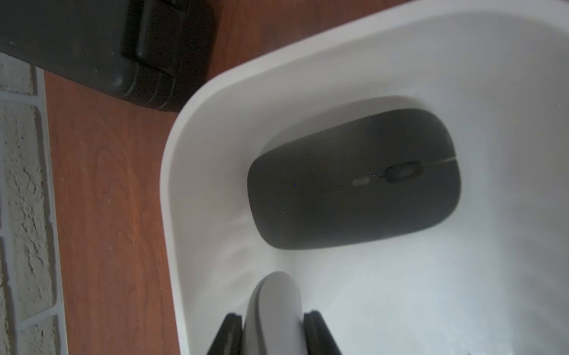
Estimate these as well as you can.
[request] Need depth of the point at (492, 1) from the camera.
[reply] About 0.075 m.
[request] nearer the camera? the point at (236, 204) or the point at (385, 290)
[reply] The point at (385, 290).
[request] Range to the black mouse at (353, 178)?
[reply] About 0.129 m.
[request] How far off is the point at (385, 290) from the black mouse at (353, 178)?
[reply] About 0.064 m.
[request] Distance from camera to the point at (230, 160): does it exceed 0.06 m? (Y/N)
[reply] Y.
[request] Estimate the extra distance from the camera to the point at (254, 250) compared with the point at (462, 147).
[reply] About 0.052 m.
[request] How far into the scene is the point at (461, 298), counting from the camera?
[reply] About 0.132 m.
